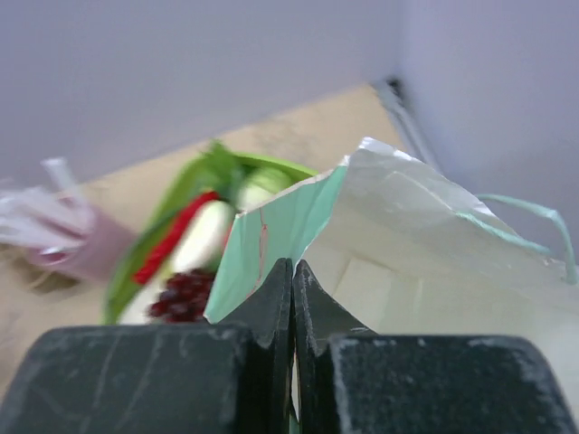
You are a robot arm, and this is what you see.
### What's the as-the-crow-flies distance from the spot at pixel 101,177 to the spot at pixel 526,197 in centimetres? Just the number.
74.9

### What's the as-the-crow-flies distance from the spot at pixel 419,46 to the spot at pixel 557,121 in centimetres? Just the number.
32.0

### What's the as-the-crow-flies distance from the spot at pixel 243,110 to the spot at pixel 151,139 in centimetres? Just the number.
18.8

### Estimate the camera's range to the spot at pixel 151,139. (Unit: centimetres) Just the number.
68.7

### Can you tell how far the spot at pixel 243,110 is from the camera in centimetres? Just the number.
68.2

### Tell me: the spot at pixel 168,61 or the spot at pixel 101,177, which is nearer the camera?
spot at pixel 168,61

### What depth does the camera see the spot at pixel 557,121 at in centimetres? Just the number.
32.8

